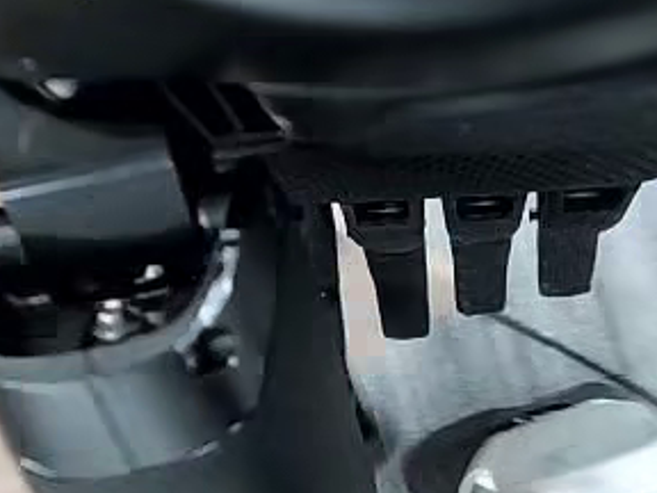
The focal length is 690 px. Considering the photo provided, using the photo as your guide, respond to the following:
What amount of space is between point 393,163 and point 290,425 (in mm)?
27

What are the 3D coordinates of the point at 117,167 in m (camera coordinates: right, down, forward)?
(-0.017, -0.006, 0.059)

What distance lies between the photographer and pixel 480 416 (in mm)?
584

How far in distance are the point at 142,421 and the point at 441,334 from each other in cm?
56.3

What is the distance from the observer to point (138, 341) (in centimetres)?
5.7

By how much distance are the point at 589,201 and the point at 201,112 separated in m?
0.076

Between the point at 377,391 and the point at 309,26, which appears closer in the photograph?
the point at 309,26

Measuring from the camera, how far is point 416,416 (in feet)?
1.981

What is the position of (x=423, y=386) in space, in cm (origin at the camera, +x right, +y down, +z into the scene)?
(8.5, 12.5, 60.6)

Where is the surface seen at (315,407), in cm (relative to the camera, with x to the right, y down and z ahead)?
(-0.1, 1.6, 6.6)

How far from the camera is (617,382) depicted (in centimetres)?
55.9

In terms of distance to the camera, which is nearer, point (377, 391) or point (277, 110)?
point (277, 110)

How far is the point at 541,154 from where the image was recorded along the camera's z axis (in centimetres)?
6.9

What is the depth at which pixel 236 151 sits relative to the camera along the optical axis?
0.064 m

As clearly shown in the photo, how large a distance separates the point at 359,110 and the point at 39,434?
0.037 m

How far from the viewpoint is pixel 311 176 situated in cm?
7.1

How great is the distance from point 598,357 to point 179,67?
576mm

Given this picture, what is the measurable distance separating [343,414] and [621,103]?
0.039m

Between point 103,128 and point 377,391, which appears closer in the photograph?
point 103,128

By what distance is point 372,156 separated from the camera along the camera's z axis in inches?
2.63

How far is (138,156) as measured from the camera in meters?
0.059
